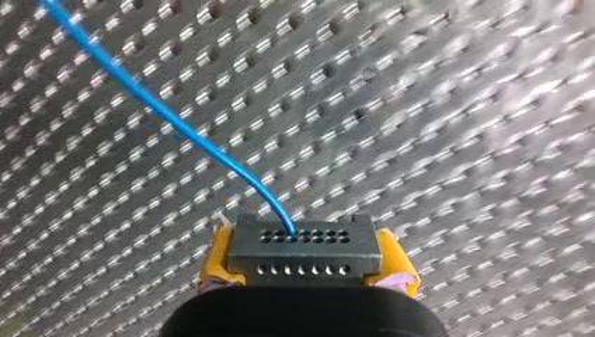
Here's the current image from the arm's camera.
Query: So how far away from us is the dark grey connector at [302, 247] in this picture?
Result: 11.5 centimeters.
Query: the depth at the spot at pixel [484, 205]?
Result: 22.7 centimeters.
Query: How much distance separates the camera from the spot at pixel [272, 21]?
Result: 20.4 centimeters.
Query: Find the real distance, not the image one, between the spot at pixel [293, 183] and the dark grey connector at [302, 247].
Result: 12.5 centimeters.
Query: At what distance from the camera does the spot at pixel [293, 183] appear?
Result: 23.9 centimeters.
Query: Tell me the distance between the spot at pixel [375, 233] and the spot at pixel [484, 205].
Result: 13.2 centimeters.
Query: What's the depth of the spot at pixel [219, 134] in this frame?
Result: 23.3 centimeters.
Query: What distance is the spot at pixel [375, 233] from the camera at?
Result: 12.0 centimeters.
